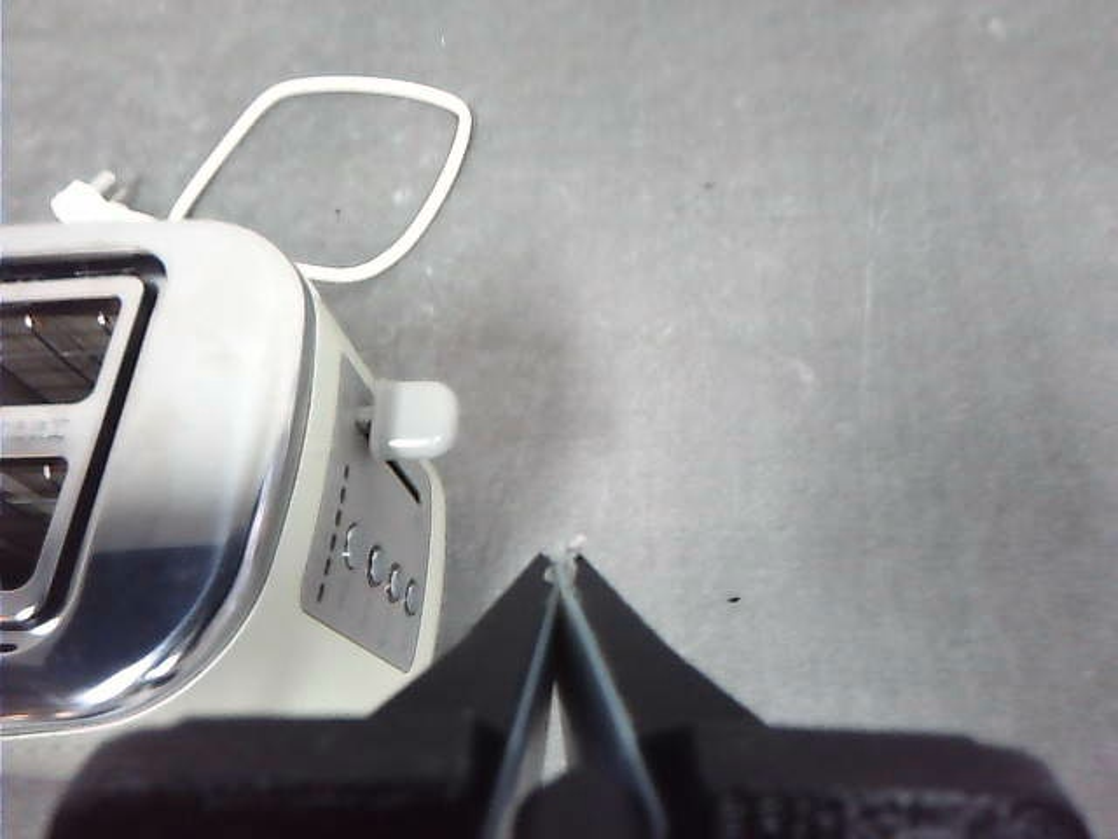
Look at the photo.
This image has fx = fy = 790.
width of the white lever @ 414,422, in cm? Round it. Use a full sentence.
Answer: The breadth of the white lever @ 414,422 is about 3 centimetres.
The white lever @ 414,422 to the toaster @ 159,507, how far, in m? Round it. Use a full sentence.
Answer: distance from the white lever @ 414,422 to the toaster @ 159,507 is roughly 0.08 metres
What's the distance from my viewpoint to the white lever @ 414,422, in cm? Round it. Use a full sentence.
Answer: In this image, the depth of the white lever @ 414,422 is roughly 26 centimetres.
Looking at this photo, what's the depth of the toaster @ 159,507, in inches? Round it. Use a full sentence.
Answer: The toaster @ 159,507 sits 8 inches from the camera.
